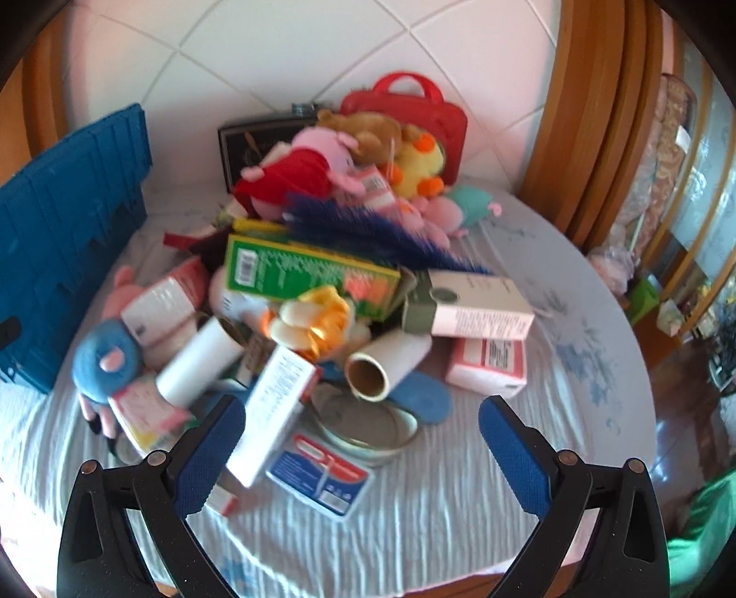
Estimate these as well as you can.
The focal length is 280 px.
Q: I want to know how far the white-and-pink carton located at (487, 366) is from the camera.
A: 282 millimetres
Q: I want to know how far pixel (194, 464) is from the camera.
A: 64 millimetres
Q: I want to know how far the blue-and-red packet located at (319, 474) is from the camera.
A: 223 millimetres
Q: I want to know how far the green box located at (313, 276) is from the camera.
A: 250 millimetres
